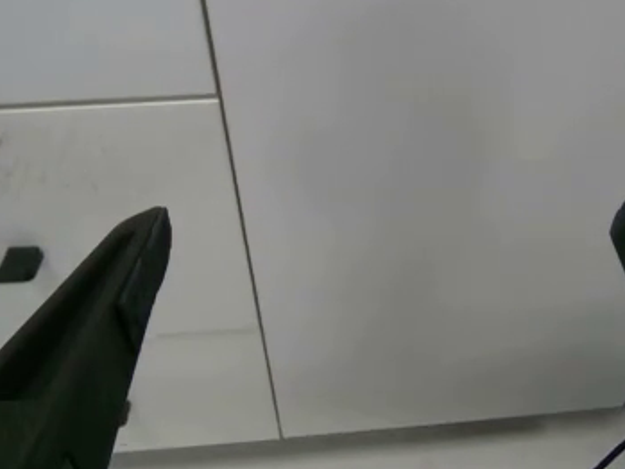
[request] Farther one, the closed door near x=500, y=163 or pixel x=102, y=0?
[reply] closed door near x=500, y=163
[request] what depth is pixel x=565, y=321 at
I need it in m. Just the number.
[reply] 0.493
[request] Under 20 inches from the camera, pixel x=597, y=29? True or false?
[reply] true
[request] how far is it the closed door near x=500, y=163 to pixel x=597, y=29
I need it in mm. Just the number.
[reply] 94
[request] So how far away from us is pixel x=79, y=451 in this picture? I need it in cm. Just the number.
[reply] 8.5
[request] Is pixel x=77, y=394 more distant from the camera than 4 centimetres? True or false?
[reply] true
